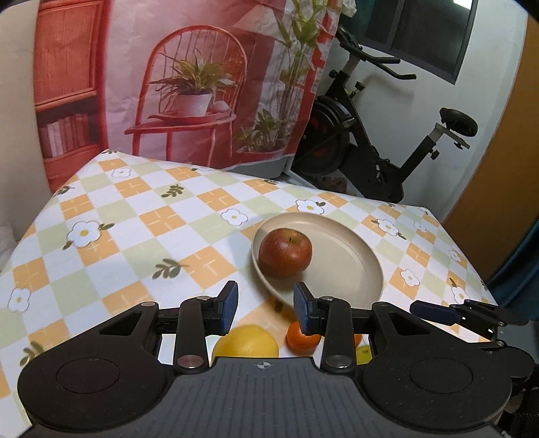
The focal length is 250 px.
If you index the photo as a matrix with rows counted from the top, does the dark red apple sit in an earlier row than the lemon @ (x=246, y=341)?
yes
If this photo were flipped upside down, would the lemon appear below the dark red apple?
no
